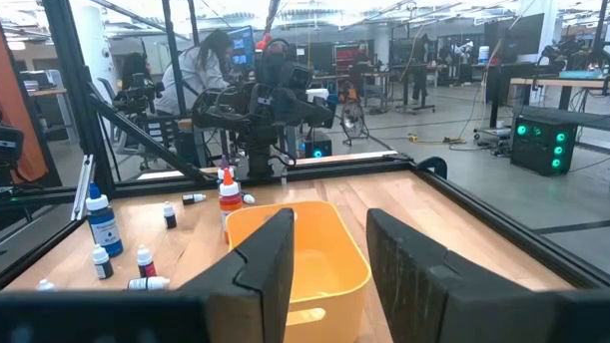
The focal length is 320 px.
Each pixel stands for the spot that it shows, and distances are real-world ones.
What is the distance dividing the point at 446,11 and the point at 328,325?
17.306ft

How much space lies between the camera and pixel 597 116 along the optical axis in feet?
9.257

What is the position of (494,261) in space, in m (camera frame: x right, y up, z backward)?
(0.246, -0.117, -0.414)

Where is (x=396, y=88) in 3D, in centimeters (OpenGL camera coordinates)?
(142.4, 129.3, -498.8)

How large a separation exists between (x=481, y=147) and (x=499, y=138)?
29.3 centimetres

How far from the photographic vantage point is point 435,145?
4095 mm

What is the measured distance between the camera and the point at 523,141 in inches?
127.52

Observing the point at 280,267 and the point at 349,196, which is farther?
the point at 349,196

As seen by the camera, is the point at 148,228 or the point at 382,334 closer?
the point at 382,334

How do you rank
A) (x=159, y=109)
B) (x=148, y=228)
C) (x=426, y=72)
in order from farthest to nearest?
(x=426, y=72), (x=159, y=109), (x=148, y=228)

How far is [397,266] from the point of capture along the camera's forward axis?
0.273 feet

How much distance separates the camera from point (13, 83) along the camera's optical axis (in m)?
2.432

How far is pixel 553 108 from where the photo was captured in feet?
11.131

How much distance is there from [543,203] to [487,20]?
3.152 metres

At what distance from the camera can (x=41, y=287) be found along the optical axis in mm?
415

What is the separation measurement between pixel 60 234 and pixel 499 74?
437.4cm

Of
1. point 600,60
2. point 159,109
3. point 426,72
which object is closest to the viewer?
point 159,109

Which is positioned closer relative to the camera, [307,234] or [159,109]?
[307,234]

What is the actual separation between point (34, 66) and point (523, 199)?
4936 mm

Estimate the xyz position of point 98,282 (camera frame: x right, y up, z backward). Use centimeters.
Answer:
(-27.6, -14.9, -42.5)

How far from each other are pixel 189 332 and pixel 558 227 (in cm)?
278.2

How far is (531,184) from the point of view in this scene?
9.444 feet

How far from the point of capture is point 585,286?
35.5 cm
